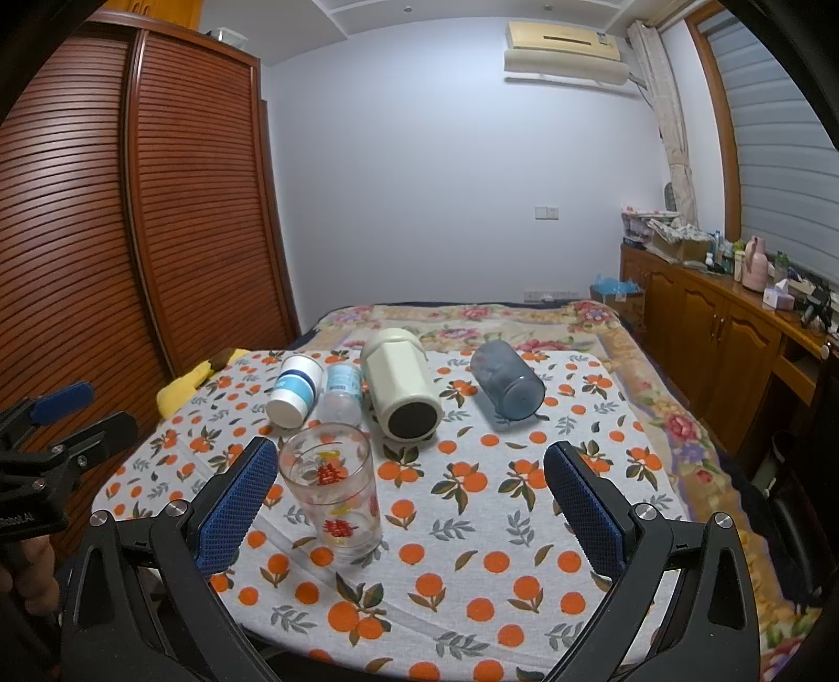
With x counting up from the image's left edge, would assigning the white paper cup located at (294, 391)'s x to the blue-grey cup located at (506, 381) by mistake give an x that is too large or too small?
A. too large
B. too small

B

With pixel x growing to the right, is the x of the white paper cup located at (294, 391) minus the x of the blue-grey cup located at (506, 381) negative or positive?
A. positive
B. negative

B

